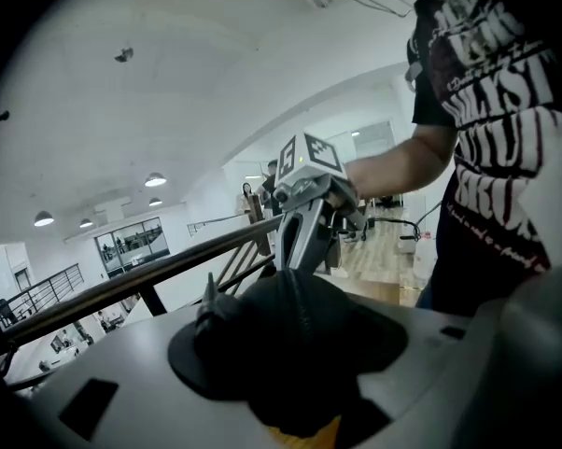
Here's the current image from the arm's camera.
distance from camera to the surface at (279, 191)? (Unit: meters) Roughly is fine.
About 0.2 m
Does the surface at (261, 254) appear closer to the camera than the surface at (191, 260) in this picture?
No
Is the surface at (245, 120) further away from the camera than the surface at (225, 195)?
No
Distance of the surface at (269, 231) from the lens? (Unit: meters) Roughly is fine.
About 0.9 m
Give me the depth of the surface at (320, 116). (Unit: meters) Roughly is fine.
About 2.8 m
